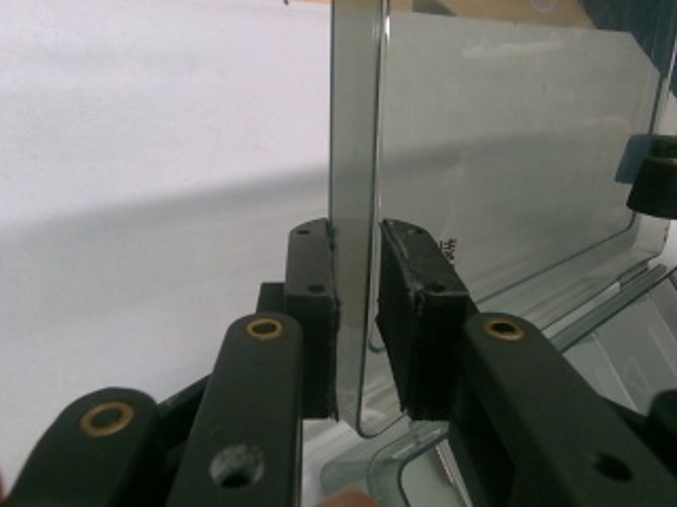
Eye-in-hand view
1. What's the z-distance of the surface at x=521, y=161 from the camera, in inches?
7.3 in or so.
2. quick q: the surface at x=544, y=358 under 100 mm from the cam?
Yes.
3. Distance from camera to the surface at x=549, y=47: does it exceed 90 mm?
Yes.
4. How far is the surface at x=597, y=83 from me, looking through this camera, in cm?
It's about 20.3 cm away.
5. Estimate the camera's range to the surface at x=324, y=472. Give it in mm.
The depth is 139 mm.
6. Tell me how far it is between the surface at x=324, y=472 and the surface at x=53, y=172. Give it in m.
They're about 0.124 m apart.
